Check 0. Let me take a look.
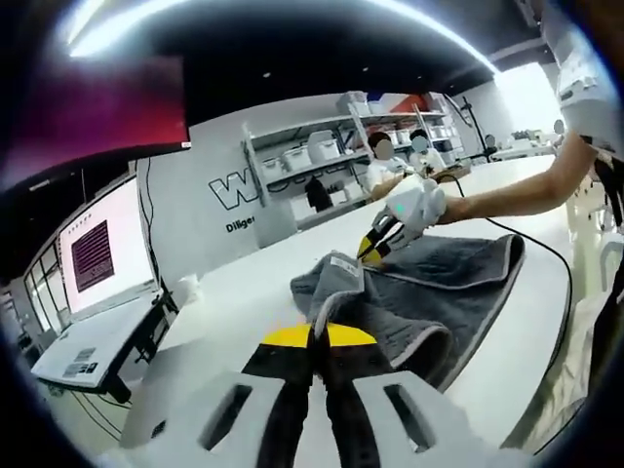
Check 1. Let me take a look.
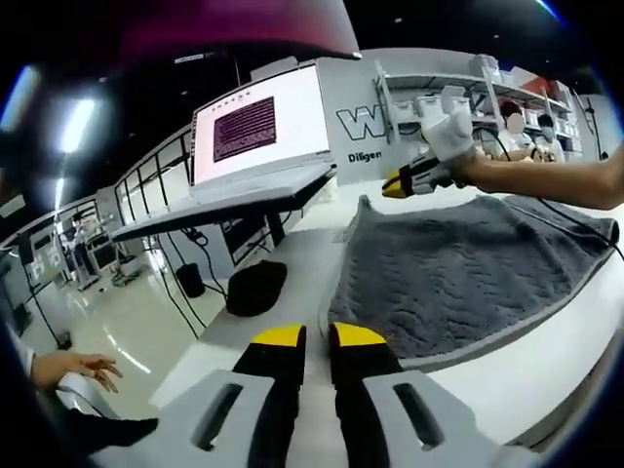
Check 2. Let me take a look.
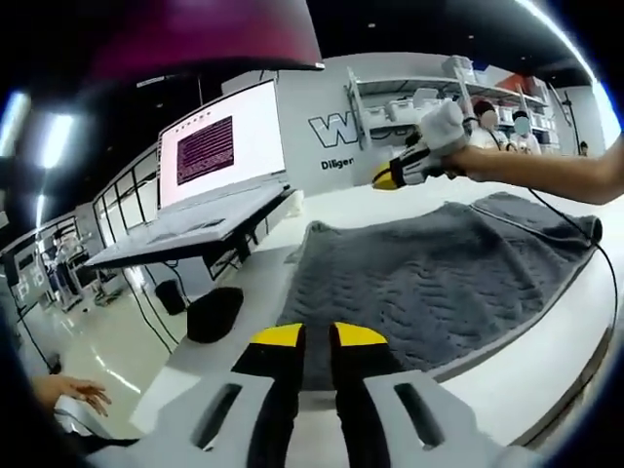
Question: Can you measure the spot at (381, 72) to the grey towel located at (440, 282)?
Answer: Around 3.19 m.

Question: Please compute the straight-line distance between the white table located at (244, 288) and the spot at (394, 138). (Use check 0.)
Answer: Around 3.31 m.

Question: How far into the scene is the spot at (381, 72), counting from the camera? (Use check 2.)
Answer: Around 2.18 m.

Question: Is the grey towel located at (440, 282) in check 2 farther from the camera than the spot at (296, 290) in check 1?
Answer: No.

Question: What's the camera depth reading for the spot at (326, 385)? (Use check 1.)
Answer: Around 0.11 m.

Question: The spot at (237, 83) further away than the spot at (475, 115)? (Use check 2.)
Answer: Yes.

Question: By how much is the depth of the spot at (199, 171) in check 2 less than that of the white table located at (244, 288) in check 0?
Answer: 0.19 m.

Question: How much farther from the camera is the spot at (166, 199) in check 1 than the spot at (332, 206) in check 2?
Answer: 3.28 m.

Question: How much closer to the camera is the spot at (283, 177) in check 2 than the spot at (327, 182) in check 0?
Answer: 2.81 m.

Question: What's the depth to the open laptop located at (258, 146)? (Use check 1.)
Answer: Around 0.38 m.

